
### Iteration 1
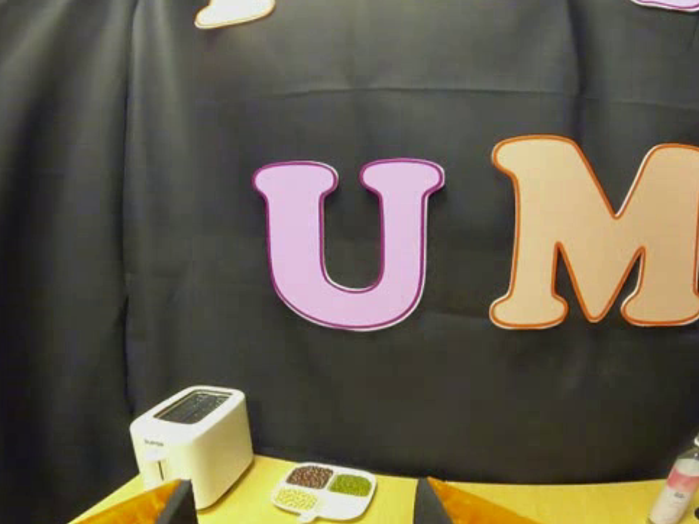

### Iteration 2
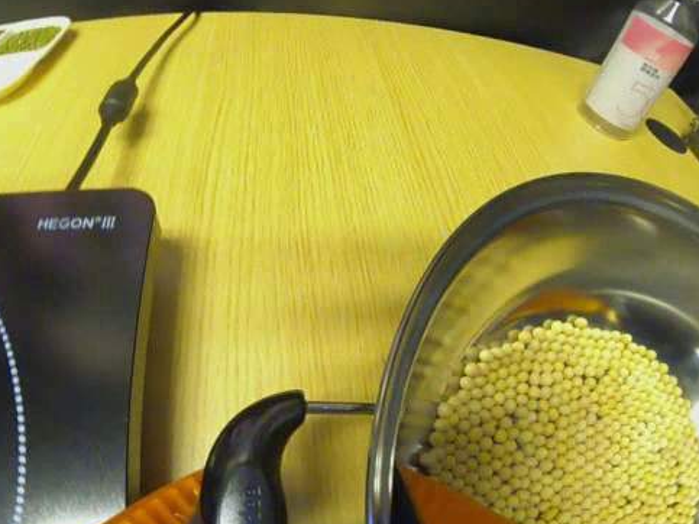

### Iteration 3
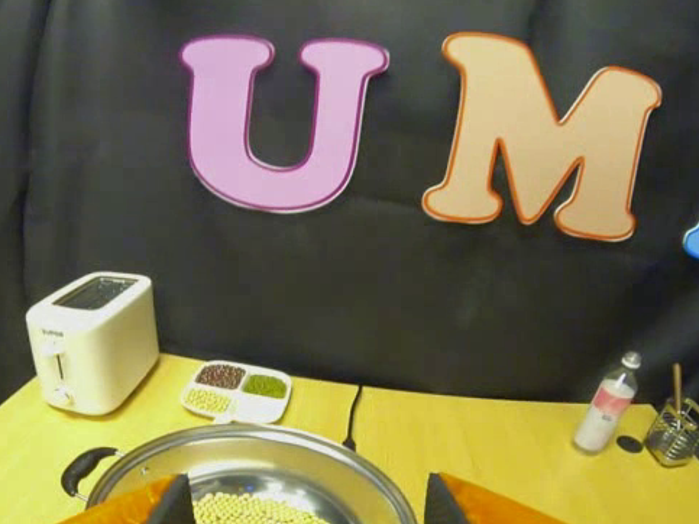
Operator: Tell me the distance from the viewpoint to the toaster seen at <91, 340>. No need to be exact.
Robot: 49cm.
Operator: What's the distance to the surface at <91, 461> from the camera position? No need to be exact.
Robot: 45cm.
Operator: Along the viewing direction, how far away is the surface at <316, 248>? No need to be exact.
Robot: 67cm.
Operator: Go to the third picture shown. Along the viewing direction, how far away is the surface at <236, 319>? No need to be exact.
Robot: 72cm.
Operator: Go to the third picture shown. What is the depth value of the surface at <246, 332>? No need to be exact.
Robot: 72cm.
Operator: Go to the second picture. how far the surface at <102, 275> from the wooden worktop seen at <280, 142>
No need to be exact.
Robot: 16cm.
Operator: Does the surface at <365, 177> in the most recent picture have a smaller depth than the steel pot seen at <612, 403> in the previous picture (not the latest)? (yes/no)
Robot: No.
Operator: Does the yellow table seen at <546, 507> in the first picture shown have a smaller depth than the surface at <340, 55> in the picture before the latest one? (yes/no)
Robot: No.
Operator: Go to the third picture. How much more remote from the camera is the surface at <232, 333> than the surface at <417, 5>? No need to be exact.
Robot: 18cm.
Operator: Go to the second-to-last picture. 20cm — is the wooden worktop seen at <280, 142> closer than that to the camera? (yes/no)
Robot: No.
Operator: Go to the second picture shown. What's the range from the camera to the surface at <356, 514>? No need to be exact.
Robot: 16cm.
